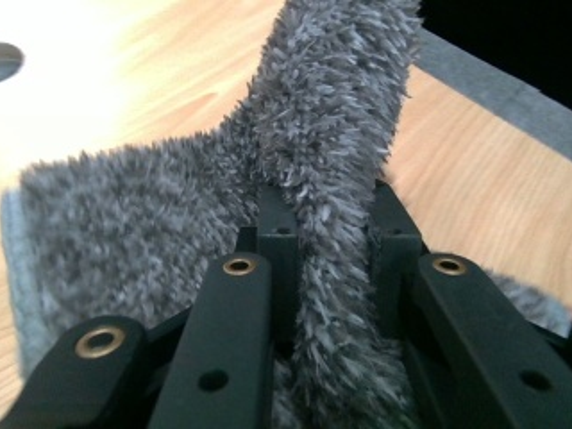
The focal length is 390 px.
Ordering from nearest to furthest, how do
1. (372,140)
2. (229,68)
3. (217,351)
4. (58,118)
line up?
1. (217,351)
2. (372,140)
3. (58,118)
4. (229,68)

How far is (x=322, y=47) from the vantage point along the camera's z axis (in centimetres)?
10.2

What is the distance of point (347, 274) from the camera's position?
0.086 metres

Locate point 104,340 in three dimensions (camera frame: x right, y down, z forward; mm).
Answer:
(-29, 20, 63)

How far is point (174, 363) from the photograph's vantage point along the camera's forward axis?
0.055 m

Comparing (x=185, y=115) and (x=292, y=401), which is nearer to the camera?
(x=292, y=401)

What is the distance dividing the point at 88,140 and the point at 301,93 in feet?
0.694

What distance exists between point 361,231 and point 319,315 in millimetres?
22

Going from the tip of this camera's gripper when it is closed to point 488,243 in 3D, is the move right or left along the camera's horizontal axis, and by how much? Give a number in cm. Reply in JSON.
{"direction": "right", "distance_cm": 12.2}

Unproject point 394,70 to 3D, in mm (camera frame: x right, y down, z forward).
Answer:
(29, -38, 102)

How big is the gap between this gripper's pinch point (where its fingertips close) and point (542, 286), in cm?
19.9

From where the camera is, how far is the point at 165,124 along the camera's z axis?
27.6 centimetres

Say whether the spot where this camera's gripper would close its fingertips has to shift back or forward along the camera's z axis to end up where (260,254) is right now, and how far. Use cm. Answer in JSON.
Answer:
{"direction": "back", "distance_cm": 2.2}

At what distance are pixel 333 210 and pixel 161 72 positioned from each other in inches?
10.32

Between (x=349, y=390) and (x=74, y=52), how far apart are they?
332 mm

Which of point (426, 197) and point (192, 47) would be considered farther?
point (192, 47)

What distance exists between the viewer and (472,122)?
304 mm

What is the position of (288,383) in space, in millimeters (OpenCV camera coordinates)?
(1, 38, 86)

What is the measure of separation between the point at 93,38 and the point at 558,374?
14.43 inches

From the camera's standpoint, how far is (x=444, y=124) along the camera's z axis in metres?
0.300

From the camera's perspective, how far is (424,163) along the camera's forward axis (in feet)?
0.906

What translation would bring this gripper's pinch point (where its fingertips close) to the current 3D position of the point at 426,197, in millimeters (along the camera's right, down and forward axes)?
(87, -7, 152)

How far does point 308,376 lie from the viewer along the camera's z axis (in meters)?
0.082

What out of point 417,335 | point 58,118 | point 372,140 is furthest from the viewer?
point 58,118

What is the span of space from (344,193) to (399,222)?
0.048 ft

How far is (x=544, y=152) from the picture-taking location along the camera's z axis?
291 mm

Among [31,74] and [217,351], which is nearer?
[217,351]
